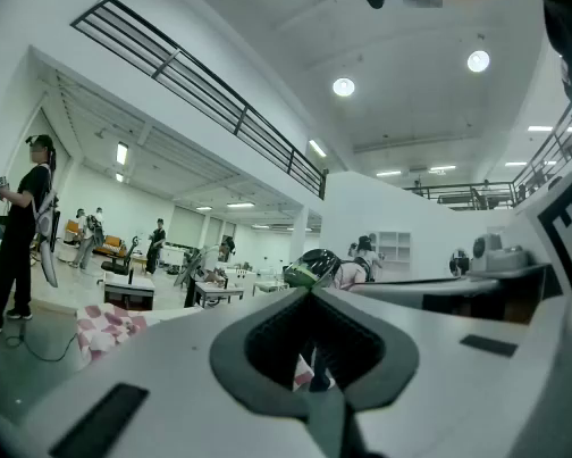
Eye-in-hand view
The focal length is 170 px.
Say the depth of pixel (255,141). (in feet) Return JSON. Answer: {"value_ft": 9.8}
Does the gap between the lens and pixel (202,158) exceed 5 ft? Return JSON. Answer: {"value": true}
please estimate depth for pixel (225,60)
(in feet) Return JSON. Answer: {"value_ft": 7.3}
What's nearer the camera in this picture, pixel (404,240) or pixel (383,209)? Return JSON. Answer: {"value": "pixel (404,240)"}
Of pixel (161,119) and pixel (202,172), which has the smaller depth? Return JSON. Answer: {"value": "pixel (161,119)"}
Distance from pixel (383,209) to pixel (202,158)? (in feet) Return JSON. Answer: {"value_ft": 13.4}
